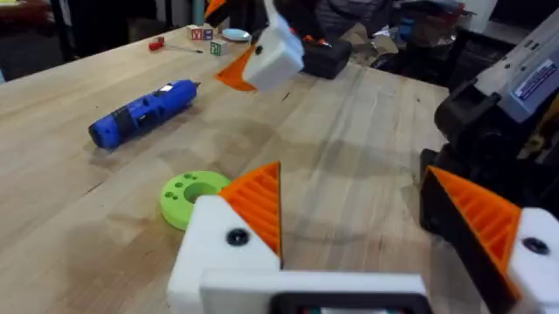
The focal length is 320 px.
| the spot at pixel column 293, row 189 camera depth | 43.2 cm. |
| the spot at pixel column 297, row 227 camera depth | 37.9 cm. |
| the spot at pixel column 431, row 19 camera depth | 169.4 cm. |
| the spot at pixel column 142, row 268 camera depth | 30.6 cm. |
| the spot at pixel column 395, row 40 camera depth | 177.8 cm. |
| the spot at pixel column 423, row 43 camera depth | 173.1 cm. |
